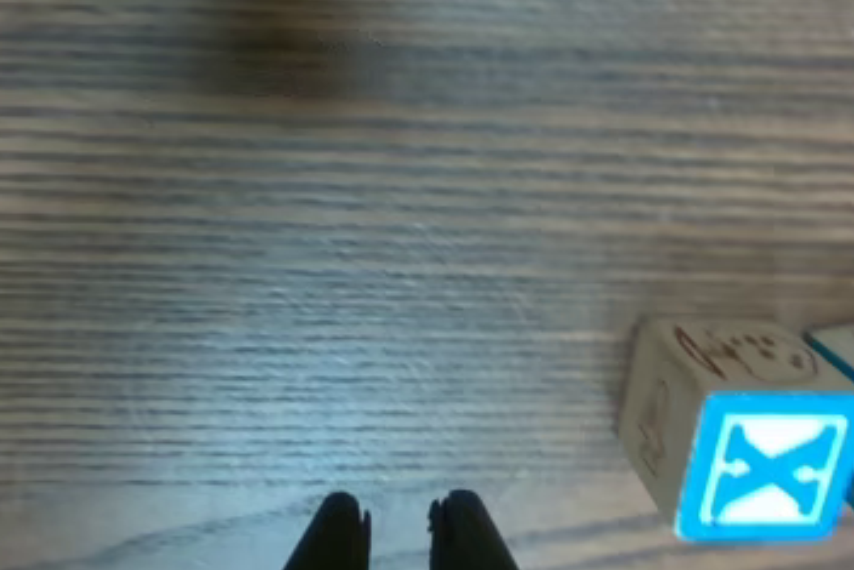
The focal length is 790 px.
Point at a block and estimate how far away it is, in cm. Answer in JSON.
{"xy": [743, 423], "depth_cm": 13.0}
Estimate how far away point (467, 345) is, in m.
0.155
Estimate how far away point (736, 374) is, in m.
0.134
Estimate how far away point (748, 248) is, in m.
0.153
